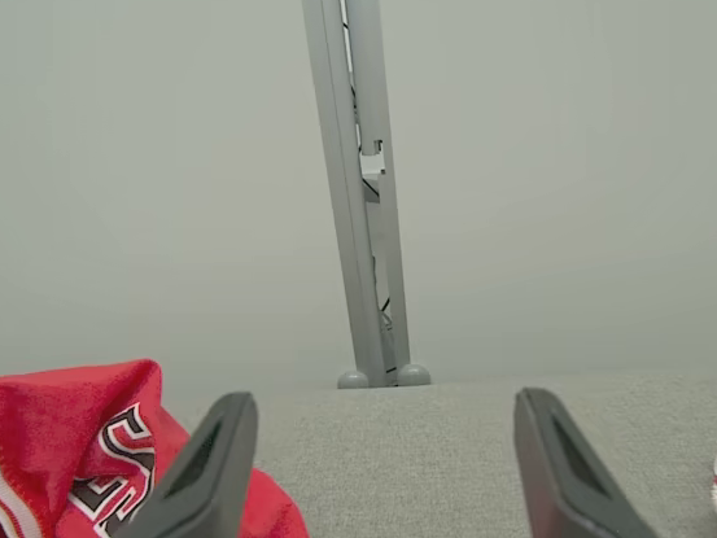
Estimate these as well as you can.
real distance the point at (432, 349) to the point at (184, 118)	14.5 inches
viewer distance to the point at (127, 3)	25.9 inches
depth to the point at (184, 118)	27.0 inches
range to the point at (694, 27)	24.2 inches
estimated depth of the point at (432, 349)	29.5 inches
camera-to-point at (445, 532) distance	11.3 inches
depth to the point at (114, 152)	27.6 inches
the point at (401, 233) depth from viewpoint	27.9 inches
